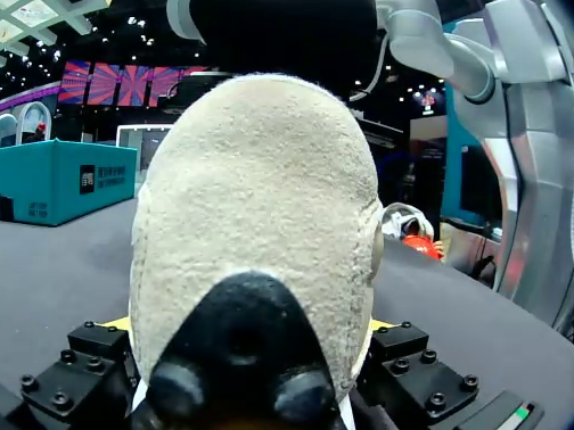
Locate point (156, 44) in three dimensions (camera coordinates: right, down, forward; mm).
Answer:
(-2650, -3777, 3677)

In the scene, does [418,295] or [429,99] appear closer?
[418,295]

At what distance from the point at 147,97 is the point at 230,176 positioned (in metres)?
5.672

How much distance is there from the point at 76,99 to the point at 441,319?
6203 millimetres

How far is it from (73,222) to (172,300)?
40.9 cm

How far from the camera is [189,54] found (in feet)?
13.671

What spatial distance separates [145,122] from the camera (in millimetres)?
4315

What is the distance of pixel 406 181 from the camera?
14.230ft

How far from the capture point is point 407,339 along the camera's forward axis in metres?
0.068

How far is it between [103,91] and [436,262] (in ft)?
19.549

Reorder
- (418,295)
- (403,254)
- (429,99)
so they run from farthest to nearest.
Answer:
(429,99) > (403,254) > (418,295)

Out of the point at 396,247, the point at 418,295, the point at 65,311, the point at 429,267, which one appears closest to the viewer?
the point at 65,311

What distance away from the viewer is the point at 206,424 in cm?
3.7

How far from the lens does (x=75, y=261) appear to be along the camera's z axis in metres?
0.173

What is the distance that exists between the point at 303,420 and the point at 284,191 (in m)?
0.054

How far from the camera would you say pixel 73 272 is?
15.3 centimetres

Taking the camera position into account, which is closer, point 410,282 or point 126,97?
point 410,282

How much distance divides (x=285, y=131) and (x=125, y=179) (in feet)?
2.031

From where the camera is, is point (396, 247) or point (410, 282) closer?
point (410, 282)

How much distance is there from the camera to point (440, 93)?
3.451 metres

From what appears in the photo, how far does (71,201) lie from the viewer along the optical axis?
0.288 m

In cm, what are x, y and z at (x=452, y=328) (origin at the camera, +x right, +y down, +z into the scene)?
(14.4, 9.1, 15.2)

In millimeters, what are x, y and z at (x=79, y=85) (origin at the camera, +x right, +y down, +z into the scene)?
(-4381, -2982, 3193)
